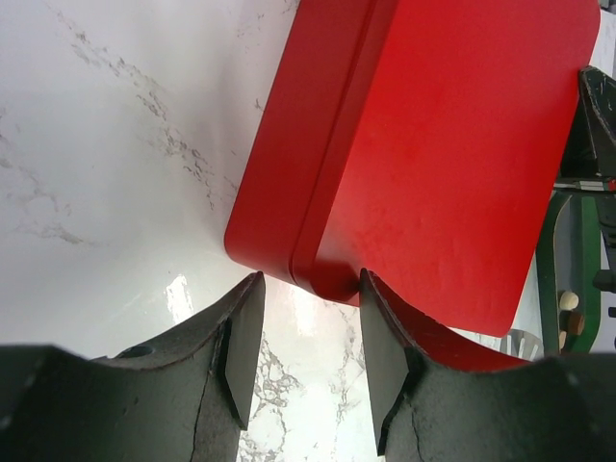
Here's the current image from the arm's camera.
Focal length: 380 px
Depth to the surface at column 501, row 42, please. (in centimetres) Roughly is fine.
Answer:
19 centimetres.
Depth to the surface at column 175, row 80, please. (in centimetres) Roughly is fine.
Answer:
16 centimetres.
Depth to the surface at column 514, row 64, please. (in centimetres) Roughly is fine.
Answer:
20 centimetres.
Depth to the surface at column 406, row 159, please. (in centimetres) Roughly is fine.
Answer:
16 centimetres.
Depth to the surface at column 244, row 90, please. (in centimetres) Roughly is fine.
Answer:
18 centimetres.
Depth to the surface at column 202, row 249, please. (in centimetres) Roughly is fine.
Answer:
18 centimetres.
